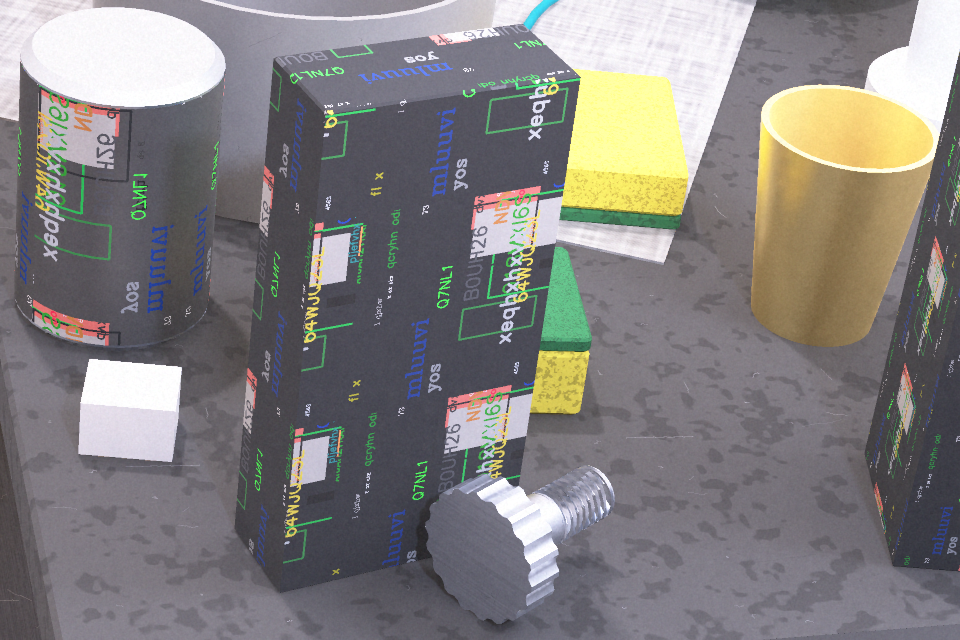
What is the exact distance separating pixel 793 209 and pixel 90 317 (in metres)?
0.271

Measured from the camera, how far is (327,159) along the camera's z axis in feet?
2.626

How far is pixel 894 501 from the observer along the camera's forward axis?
94.5 centimetres

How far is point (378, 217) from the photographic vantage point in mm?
822

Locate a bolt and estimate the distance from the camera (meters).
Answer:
(510,538), 0.864 meters

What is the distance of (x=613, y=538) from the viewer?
936mm

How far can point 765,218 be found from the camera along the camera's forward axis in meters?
1.043

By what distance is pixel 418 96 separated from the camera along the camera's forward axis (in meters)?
0.806

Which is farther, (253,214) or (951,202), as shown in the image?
(253,214)

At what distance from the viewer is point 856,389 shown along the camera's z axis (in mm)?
1036

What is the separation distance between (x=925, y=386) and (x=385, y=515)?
7.51 inches

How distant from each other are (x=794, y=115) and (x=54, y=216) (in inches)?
11.70

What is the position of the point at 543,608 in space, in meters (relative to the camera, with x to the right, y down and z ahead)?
(0.021, 0.097, 0.898)

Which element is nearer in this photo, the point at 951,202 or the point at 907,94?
the point at 951,202

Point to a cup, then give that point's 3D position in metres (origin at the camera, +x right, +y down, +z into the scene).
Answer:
(833, 208), at (0.135, -0.043, 1.017)

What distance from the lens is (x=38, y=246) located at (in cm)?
98.1

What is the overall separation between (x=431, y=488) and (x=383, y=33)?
229 mm

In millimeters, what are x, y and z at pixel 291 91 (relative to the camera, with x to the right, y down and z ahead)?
(-57, -69, 810)

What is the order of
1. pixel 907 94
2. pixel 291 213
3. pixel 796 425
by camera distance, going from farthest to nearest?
pixel 907 94
pixel 796 425
pixel 291 213
